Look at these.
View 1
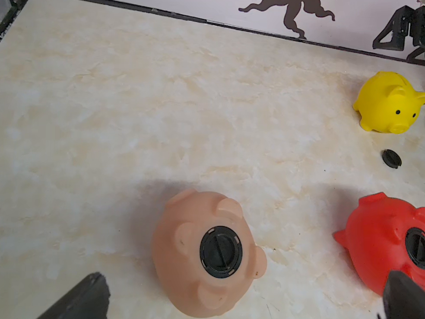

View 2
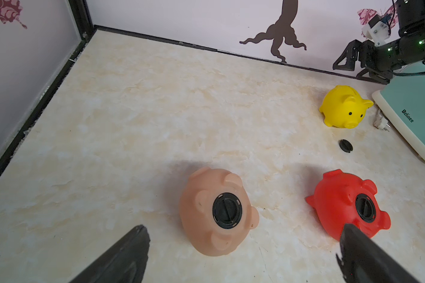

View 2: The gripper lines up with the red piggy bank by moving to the right.
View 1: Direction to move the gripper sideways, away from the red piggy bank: left.
